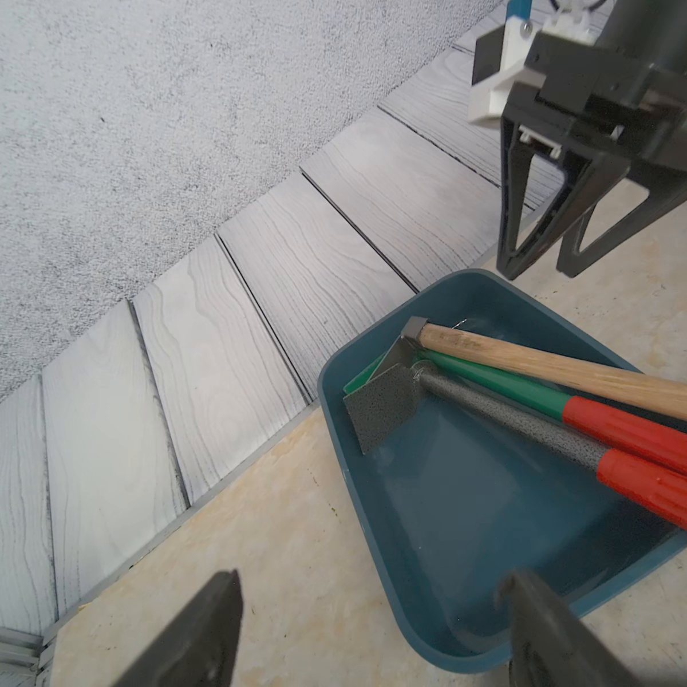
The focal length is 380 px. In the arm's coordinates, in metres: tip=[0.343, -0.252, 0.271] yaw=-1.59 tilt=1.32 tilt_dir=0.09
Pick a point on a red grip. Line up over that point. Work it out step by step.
Red grip: at (653, 443)
Where the gripper would land: below the picture
Offset right in the picture ≈ 0.124 m
Offset up in the picture ≈ 0.105 m
Picture right, in the arm's axes = (cos(yaw), sin(yaw)) = (cos(-1.59), sin(-1.59)) = (-0.019, -1.000)
Picture up, in the arm's axes = (-sin(yaw), cos(yaw)) = (1.000, -0.019)
Move = offset right × picture right + offset up × picture up = 0.124 × (-0.019, -1.000) + 0.105 × (1.000, -0.019) = (0.103, -0.126) m
Target = tip + move = (0.343, -0.252) + (0.103, -0.126) = (0.446, -0.378) m
Distance to move = √(0.103² + (-0.126)²) = 0.163 m
Lined up already (within 0.02 m)? 0.163 ≥ 0.02, so no
